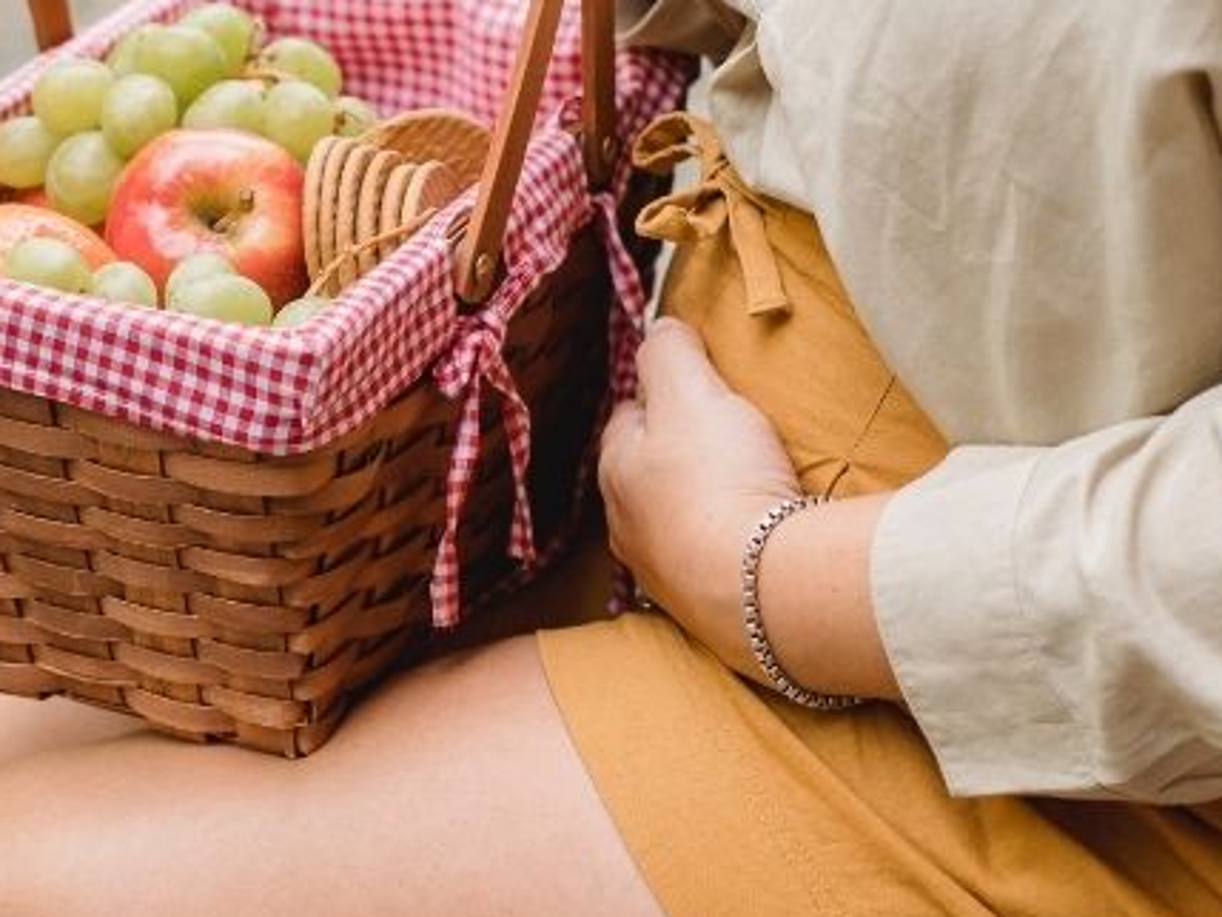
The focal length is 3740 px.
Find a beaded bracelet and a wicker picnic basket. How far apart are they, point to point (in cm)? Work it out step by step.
Beaded bracelet: pixel (759, 619), depth ≈ 125.5 cm
Wicker picnic basket: pixel (206, 425), depth ≈ 123.0 cm
Difference in the image plane ≈ 19.4 cm
Depth difference = 125.5 - 123.0 = 2.5 cm
Total distance = √(difference in the image plane² + depth difference²) = √(19.4² + 2.5²) = 19.6 cm
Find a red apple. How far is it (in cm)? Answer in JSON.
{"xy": [212, 209], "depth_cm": 138.6}
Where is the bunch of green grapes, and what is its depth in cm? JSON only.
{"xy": [169, 98], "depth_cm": 143.6}
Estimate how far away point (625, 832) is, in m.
1.249
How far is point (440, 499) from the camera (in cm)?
135.4
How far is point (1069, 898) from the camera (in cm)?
121.7
